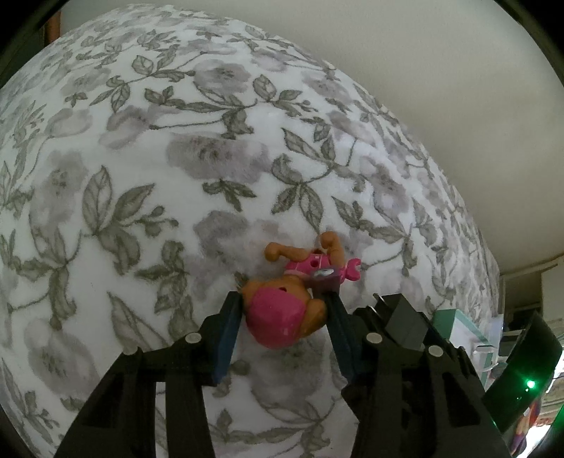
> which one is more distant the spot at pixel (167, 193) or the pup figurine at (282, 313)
the spot at pixel (167, 193)
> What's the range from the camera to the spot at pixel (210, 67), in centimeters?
17 cm
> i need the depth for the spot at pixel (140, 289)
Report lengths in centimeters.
10 cm
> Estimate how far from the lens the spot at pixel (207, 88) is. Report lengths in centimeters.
16 cm
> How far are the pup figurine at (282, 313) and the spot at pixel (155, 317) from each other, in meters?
0.07 m
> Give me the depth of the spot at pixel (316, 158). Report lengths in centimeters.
18 cm
